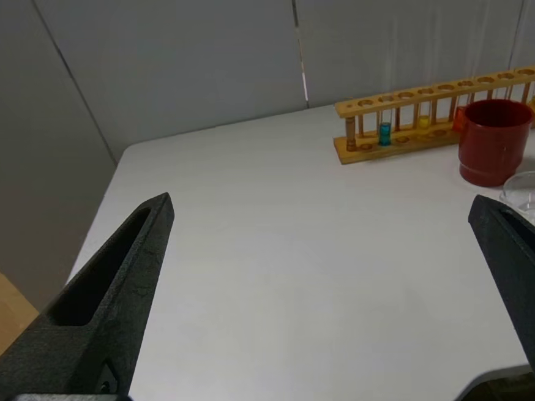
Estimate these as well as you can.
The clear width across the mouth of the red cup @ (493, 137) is 3 in.
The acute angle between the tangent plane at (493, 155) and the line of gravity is 0 deg.
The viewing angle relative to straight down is 51 deg.
